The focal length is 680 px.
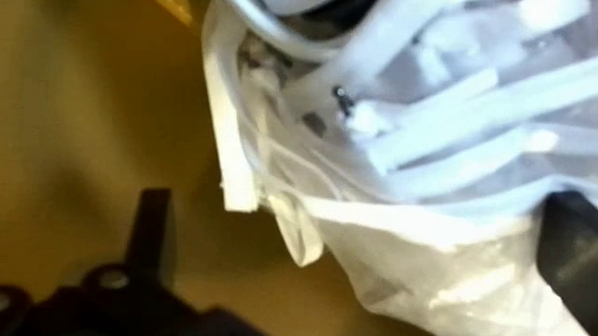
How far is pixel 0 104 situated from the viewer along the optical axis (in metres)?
0.172

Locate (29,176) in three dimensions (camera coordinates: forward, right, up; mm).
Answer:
(170, -70, -2)

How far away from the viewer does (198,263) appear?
19.6 centimetres

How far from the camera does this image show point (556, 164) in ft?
0.508

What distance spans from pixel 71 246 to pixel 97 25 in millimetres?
74

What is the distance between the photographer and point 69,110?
0.186 m

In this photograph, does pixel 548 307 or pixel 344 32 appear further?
pixel 548 307

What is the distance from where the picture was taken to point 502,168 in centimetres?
15.4

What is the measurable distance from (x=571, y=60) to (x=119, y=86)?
12.4 cm

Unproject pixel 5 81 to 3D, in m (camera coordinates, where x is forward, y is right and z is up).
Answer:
(0.176, -0.079, 0.023)

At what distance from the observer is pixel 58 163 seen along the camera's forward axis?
177mm

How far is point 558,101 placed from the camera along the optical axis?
145 mm

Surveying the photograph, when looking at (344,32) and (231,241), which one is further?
(231,241)

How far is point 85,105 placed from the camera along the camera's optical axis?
0.191 m

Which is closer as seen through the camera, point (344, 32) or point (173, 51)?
point (344, 32)

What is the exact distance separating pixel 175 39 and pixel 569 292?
140mm

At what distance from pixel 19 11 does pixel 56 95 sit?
2.7cm
